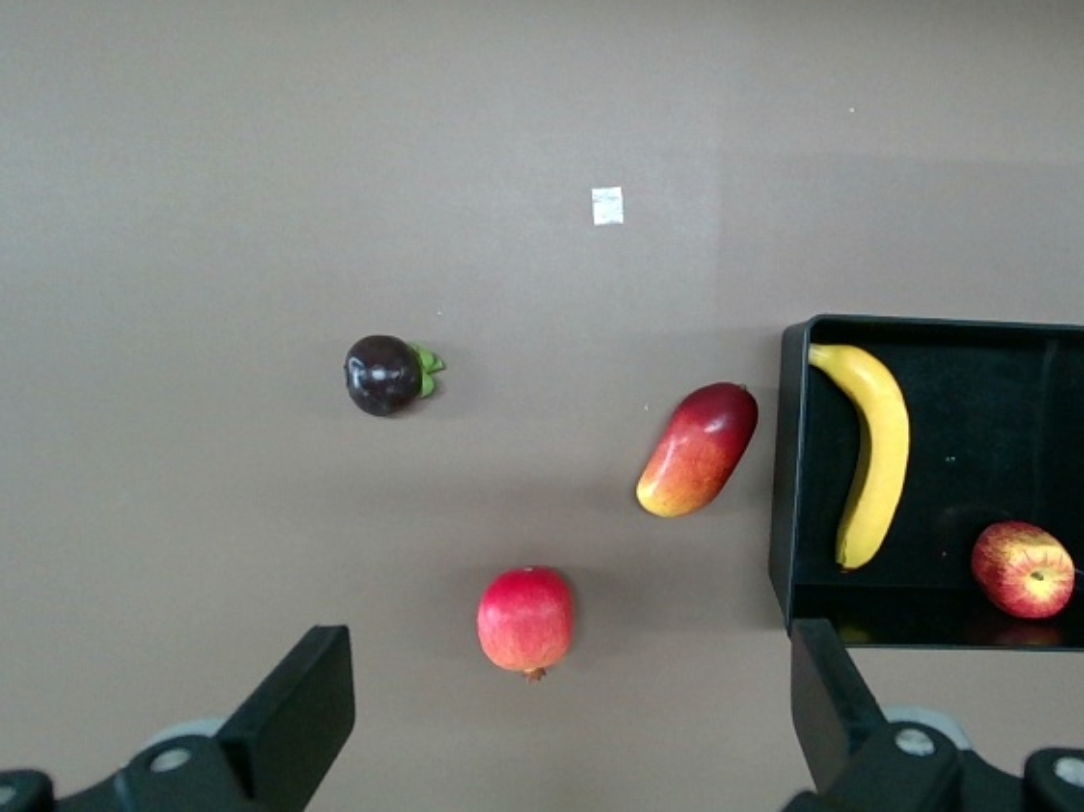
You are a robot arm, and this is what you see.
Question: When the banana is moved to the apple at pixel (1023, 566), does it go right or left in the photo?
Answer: right

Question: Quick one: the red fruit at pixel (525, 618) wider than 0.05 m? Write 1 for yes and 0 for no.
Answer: 1

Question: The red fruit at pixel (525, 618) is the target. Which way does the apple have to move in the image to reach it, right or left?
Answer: left

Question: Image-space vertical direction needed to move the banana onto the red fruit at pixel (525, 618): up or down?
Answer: down

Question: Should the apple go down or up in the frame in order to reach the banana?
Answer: up

